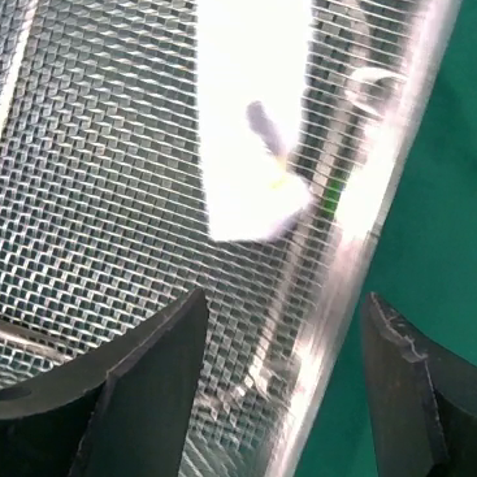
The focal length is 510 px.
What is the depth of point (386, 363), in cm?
10.3
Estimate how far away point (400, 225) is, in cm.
24.2
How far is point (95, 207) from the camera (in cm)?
24.3
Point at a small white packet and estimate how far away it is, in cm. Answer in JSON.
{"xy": [252, 31], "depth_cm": 23.1}
